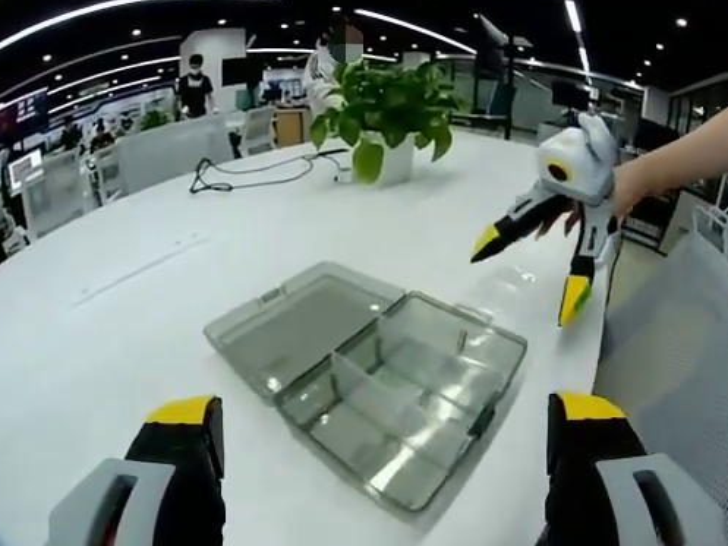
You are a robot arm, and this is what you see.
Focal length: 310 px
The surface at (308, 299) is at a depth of 0.306 m.
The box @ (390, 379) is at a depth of 0.248 m.
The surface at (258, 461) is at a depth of 0.182 m.
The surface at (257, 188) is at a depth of 0.715 m.
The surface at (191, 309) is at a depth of 0.324 m.
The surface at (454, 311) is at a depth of 0.255 m.
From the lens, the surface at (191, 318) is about 0.311 m away.
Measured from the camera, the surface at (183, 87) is 2.744 m away.
